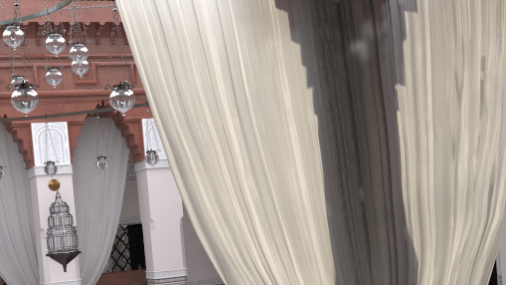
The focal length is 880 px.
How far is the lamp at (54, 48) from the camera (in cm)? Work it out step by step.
Opposite edges: (55, 26), (55, 87)
Actual size ≈ 29.0 cm
Size in the image = 87 - 26 = 61 px
Depth = focal length · actual size / size in the image = 880 · 29.0 / 61 = 418.4 cm
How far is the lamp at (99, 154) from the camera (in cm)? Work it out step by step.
Opposite edges: (99, 113), (99, 169)
Actual size ≈ 32.6 cm
Size in the image = 169 - 113 = 56 px
Depth = focal length · actual size / size in the image = 880 · 32.6 / 56 = 512.3 cm
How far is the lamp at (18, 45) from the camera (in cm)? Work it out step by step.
Opposite edges: (16, 15), (20, 80)
Actual size ≈ 31.7 cm
Size in the image = √((20 - 16)² + (80 - 15)²) = 65 px
Depth = focal length · actual size / size in the image = 880 · 31.7 / 65 = 429.2 cm
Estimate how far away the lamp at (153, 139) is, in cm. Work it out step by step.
Opposite edges: (150, 117), (153, 166)
Actual size ≈ 27.9 cm
Size in the image = √((153 - 150)² + (166 - 117)²) = 49 px
Depth = focal length · actual size / size in the image = 880 · 27.9 / 49 = 501.1 cm
